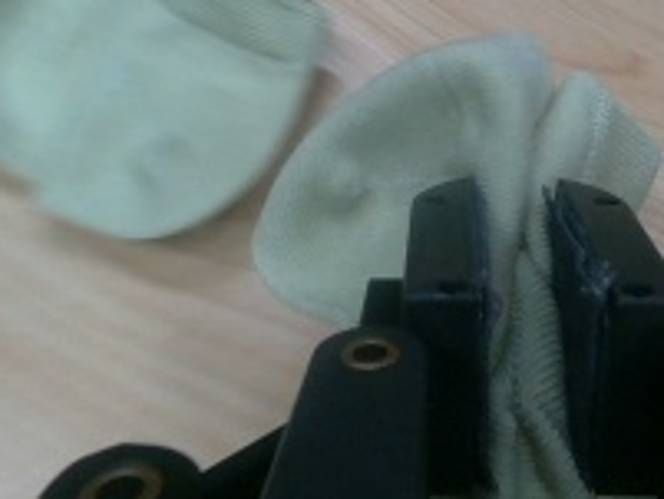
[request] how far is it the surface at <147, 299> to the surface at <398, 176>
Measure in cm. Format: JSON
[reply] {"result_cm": 7.7}
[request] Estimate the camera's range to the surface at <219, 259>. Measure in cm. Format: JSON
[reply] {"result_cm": 16.8}
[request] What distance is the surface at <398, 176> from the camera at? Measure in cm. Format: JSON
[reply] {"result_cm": 11.2}
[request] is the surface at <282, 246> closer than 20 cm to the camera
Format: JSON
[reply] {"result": true}
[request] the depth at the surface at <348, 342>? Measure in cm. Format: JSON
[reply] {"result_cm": 7.6}
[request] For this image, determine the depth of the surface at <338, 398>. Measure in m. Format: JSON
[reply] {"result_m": 0.068}
